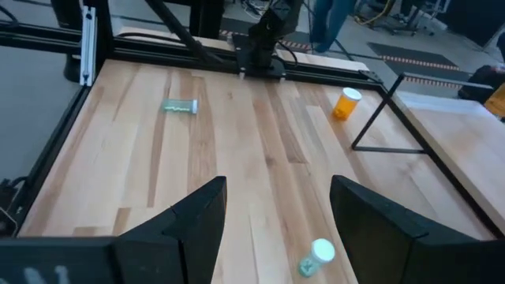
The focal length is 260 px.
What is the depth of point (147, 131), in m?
0.443
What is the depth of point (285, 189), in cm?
42.2
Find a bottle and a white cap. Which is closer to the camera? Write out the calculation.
Bottle: pixel (185, 106), depth ≈ 50.8 cm
White cap: pixel (323, 249), depth ≈ 29.5 cm
Depths: 29.5 < 50.8
Closer to the camera: white cap
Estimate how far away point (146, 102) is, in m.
0.497
